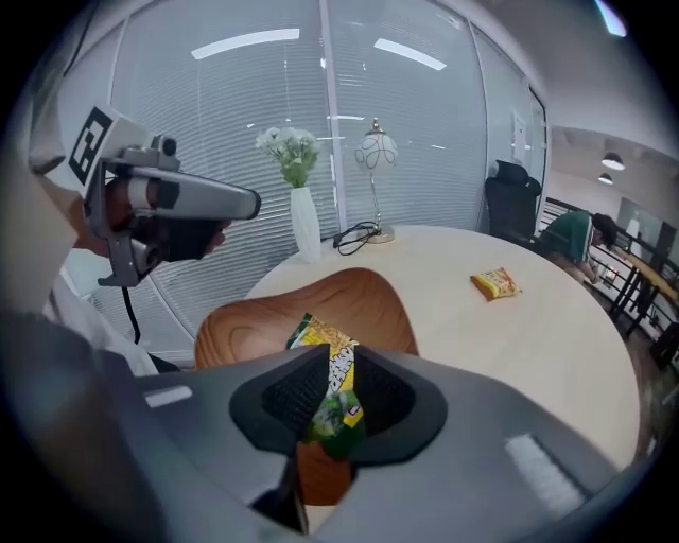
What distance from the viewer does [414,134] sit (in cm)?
62.1

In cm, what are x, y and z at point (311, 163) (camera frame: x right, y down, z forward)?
(-7.9, -26.6, 37.0)

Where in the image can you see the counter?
(508, 362)

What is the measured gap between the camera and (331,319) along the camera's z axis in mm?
236

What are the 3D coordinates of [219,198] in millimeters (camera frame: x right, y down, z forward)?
(-89, -49, 94)

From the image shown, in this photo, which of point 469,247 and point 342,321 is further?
point 469,247

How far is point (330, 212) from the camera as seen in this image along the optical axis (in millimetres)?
710

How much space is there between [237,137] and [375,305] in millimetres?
770

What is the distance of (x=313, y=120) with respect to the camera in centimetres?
50.8

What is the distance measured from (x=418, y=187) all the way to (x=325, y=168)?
0.504 meters

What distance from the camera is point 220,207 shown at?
97 mm

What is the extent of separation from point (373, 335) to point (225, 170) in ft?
2.523

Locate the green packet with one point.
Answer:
(336, 415)

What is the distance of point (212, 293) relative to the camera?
71.3 centimetres

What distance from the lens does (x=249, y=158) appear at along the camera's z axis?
20.34 inches

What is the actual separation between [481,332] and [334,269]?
34.7 centimetres

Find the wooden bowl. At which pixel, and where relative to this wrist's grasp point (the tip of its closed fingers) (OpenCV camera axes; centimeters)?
[361, 297], offset (3.5, -0.8, 12.2)

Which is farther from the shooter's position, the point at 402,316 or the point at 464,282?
the point at 464,282

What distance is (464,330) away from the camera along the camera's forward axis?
21.3 centimetres

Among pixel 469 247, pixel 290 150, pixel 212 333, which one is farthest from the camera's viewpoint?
pixel 469 247
